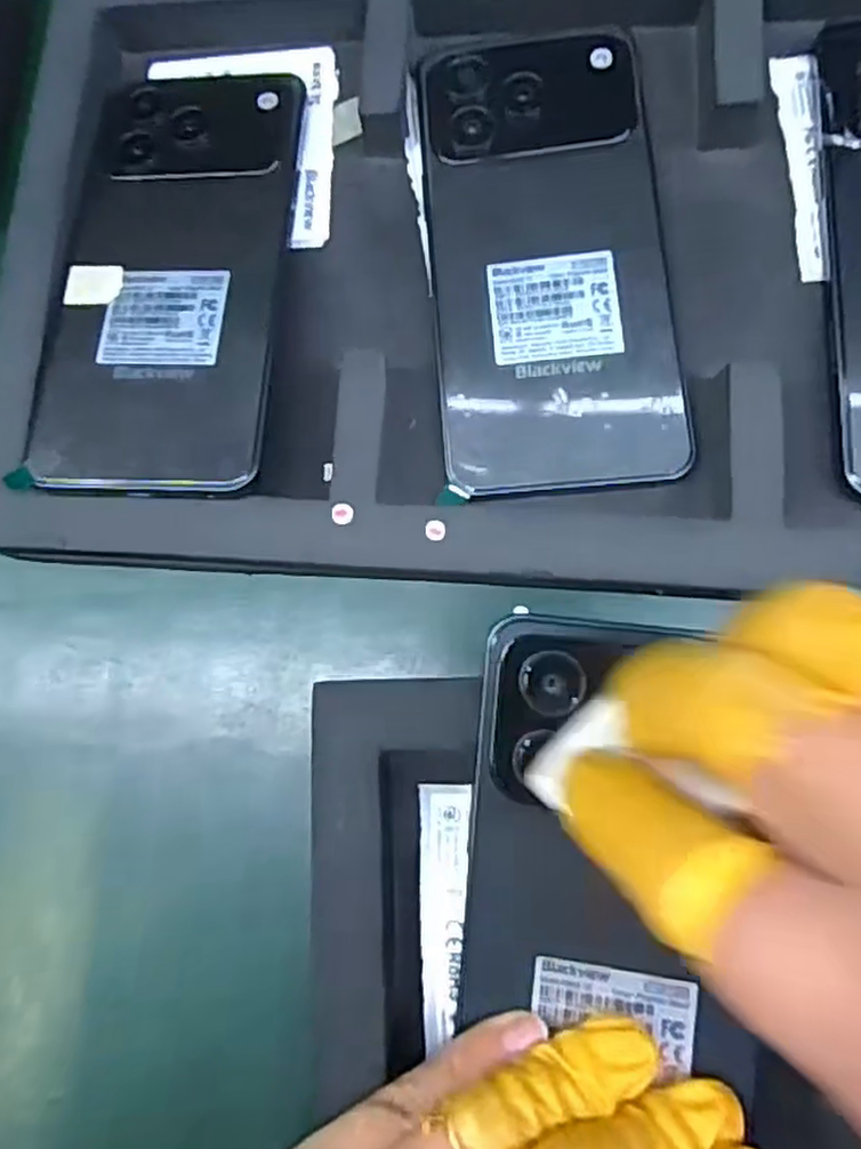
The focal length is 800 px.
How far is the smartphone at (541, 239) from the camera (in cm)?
26.2
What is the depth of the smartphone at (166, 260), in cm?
26.7
